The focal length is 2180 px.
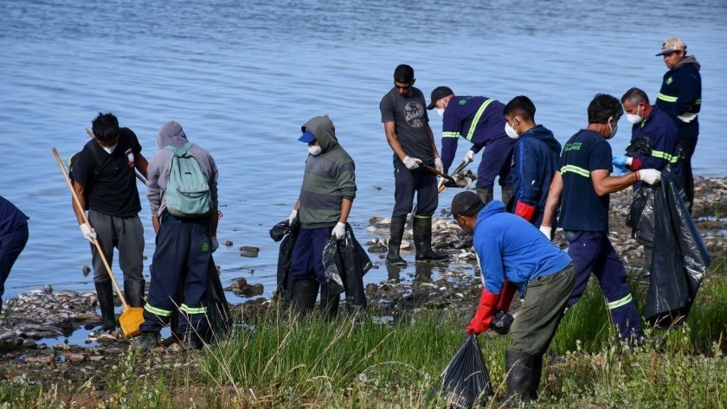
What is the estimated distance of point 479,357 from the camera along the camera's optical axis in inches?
513

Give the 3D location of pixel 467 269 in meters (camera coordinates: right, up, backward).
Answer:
(1.15, -0.72, -24.08)

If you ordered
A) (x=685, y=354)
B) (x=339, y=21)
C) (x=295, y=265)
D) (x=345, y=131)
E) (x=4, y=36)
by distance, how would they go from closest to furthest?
1. (x=685, y=354)
2. (x=295, y=265)
3. (x=345, y=131)
4. (x=4, y=36)
5. (x=339, y=21)

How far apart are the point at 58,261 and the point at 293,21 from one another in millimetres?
48359

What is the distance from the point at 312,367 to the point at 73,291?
27.3 feet

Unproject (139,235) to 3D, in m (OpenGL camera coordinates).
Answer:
(-1.93, -0.27, -18.83)

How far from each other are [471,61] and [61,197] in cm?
3019

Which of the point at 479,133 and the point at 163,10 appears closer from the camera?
the point at 479,133

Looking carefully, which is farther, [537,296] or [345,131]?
[345,131]

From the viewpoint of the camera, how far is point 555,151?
18203mm

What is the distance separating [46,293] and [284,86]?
98.1 feet

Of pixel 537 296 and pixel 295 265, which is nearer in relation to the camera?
pixel 537 296

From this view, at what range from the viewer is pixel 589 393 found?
14.1m

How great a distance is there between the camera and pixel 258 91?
5081 centimetres

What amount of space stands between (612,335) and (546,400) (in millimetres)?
2512

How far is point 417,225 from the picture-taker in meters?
24.3

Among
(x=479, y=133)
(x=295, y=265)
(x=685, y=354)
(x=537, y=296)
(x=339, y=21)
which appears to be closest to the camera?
(x=537, y=296)

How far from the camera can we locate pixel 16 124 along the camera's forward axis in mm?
41344

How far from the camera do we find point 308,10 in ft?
254

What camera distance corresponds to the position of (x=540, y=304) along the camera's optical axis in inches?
525

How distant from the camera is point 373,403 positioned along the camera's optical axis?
13.4 m

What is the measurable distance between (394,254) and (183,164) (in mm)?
7558

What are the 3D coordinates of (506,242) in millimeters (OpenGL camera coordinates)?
(856, -228, -13031)
